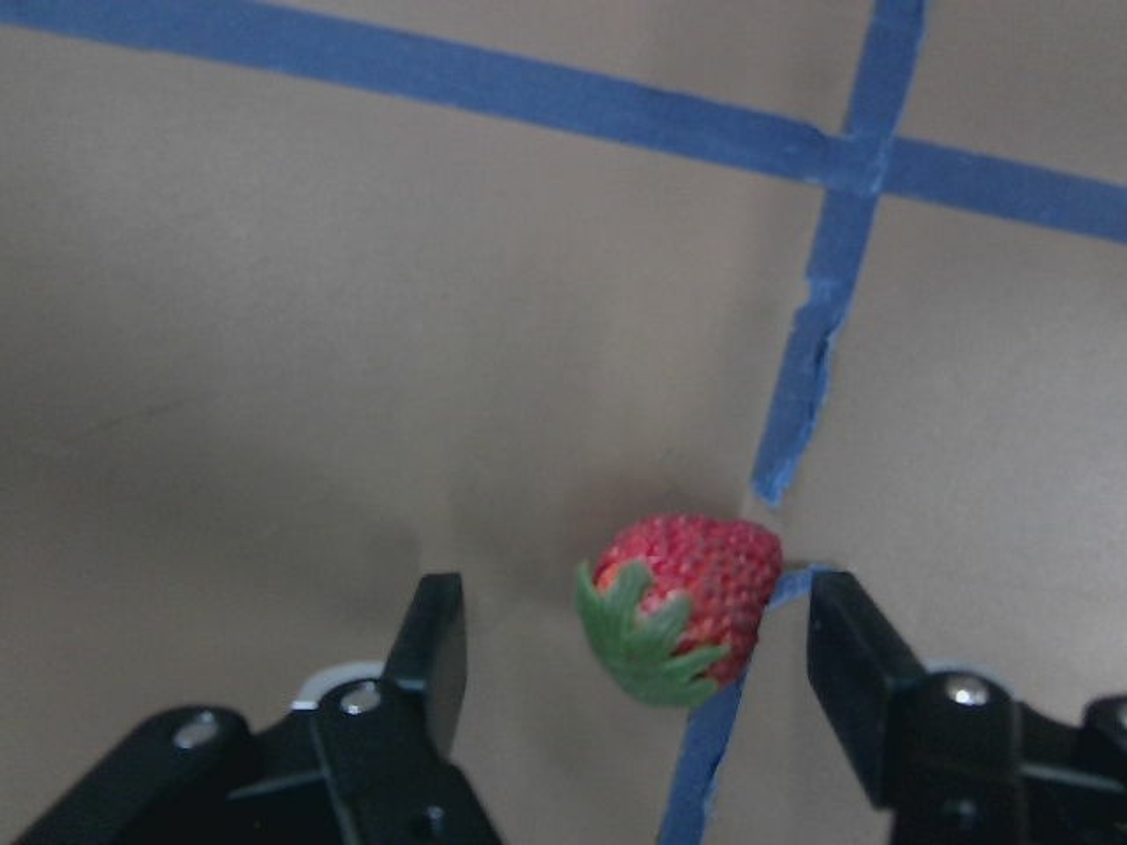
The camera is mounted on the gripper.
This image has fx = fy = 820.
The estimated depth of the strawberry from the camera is 13.5 cm.
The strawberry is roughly 3.2 cm across.
